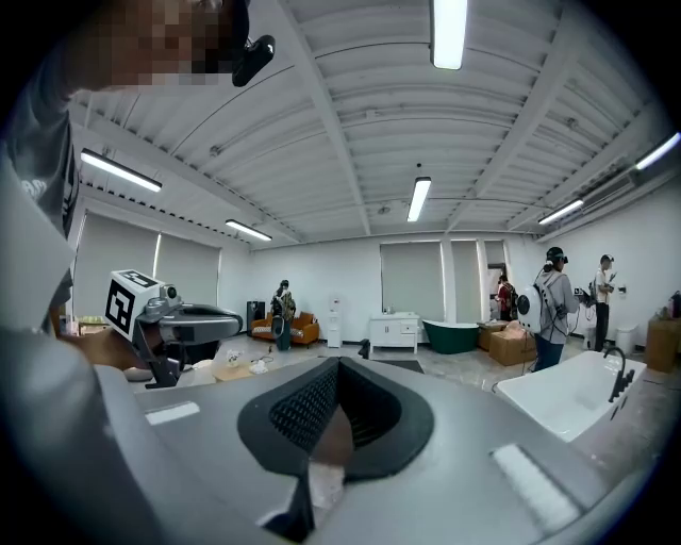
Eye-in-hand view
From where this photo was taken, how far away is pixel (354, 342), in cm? 394.5 centimetres
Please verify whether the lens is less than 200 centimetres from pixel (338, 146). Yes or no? Yes
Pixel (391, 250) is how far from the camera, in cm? 400.6 centimetres
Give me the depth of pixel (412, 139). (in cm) 136.1 centimetres
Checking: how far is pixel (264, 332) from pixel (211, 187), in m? 3.406 metres
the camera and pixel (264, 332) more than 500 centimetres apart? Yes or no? No
